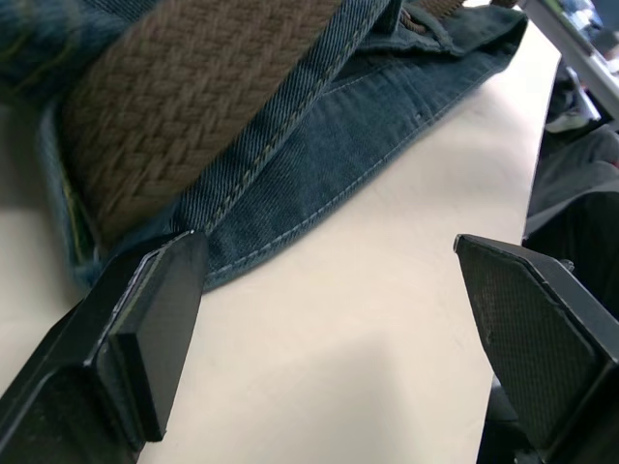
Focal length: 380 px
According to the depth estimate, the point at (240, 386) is 0.093 m from the camera.
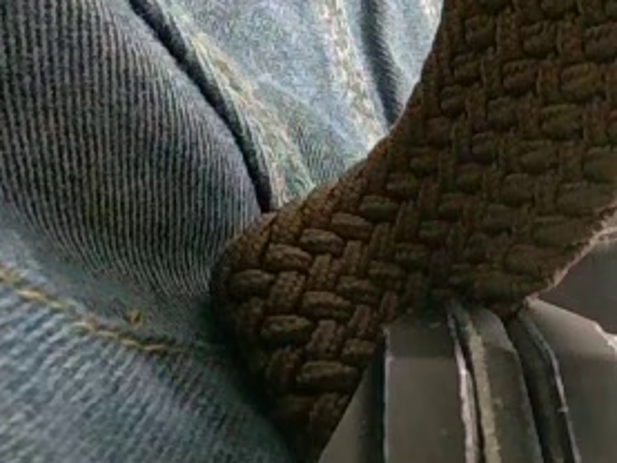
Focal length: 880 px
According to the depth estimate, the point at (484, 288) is 0.089 m from the camera.
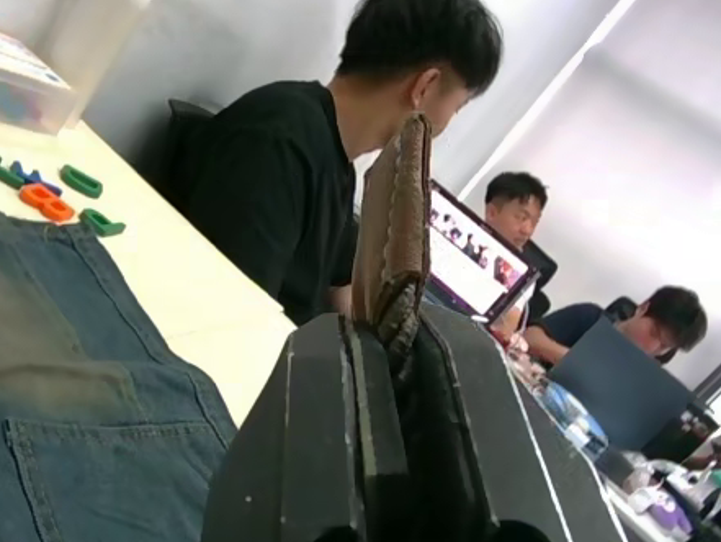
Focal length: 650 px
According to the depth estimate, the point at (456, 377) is 0.070 m from the camera.
